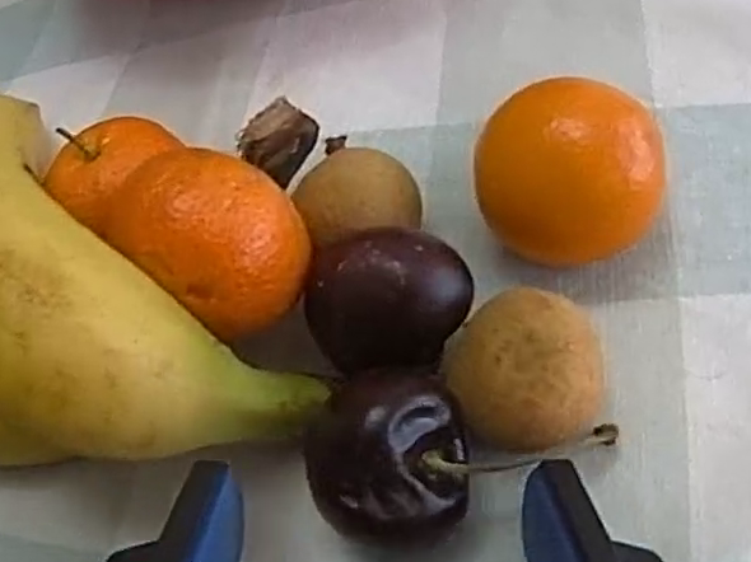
Could you estimate how far the dark cherry is from the camera? (Unit: metres) Roughly is fine. Reply in plain English.
Answer: From the lens, the dark cherry is about 0.12 m away.
Does a 0.01 m opening suffice to grasp the dark cherry across its width? Answer yes or no.
Answer: No
